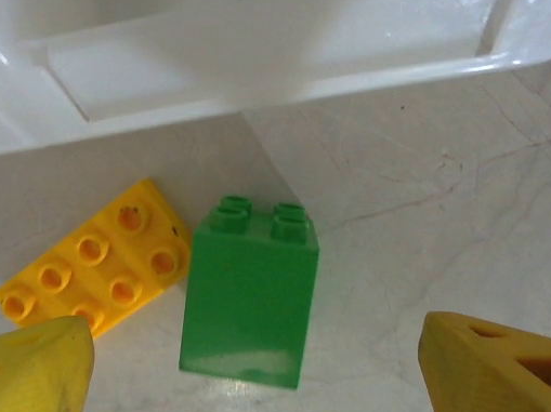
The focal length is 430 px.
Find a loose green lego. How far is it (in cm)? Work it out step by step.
Pixel: (251, 295)
Edge pixels: (188, 281), (312, 299)
Size in pixels = √((312 - 188)² + (299 - 281)²) = 125 px
Physical size ≈ 3.1 cm
Depth = focal length · physical size / size in pixels = 430 · 3.1 / 125 = 10.7 cm
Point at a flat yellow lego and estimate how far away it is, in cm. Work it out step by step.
Pixel: (96, 267)
Edge pixels: (68, 235), (129, 315)
Size in pixels = √((129 - 68)² + (315 - 235)²) = 101 px
Physical size ≈ 3.1 cm
Depth = focal length · physical size / size in pixels = 430 · 3.1 / 101 = 13.2 cm
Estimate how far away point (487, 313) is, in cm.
13.3
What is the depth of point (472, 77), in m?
0.123
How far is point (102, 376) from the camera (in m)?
0.148
